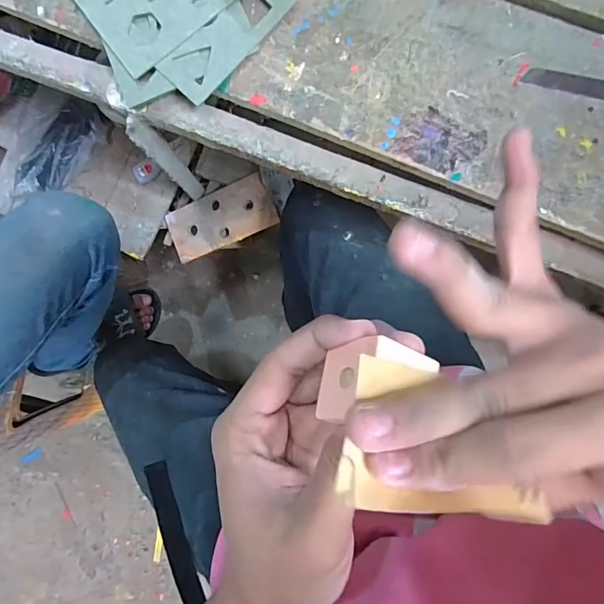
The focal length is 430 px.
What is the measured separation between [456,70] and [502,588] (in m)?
0.396

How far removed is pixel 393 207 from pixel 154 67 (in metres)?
0.267

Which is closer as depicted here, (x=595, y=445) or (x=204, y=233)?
(x=595, y=445)

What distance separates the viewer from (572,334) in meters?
0.166

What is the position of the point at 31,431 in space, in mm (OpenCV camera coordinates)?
(-447, 212, 678)

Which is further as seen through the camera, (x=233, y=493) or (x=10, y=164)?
(x=10, y=164)

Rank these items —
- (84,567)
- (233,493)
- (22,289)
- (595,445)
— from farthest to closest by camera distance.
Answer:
(84,567)
(22,289)
(233,493)
(595,445)

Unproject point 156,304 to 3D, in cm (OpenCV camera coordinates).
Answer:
(-29.9, 0.4, 85.6)

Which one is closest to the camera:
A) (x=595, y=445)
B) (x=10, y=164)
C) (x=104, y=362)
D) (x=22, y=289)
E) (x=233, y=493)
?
(x=595, y=445)

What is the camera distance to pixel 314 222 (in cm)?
54.0

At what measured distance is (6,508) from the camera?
107.5 cm

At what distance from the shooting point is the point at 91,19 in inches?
15.47

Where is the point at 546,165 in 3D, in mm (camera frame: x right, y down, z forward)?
(213, -122, 401)

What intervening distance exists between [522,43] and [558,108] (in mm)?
69

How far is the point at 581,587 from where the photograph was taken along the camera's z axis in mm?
234

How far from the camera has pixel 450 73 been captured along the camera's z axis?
40.2cm

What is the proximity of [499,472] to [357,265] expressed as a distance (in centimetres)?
37.9

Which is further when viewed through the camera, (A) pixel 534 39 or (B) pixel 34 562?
(B) pixel 34 562

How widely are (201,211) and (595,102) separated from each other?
0.537 m

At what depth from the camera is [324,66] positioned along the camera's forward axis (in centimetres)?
40.2

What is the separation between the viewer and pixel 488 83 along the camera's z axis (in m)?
0.402

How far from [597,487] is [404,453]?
0.079m

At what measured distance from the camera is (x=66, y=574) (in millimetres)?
1079
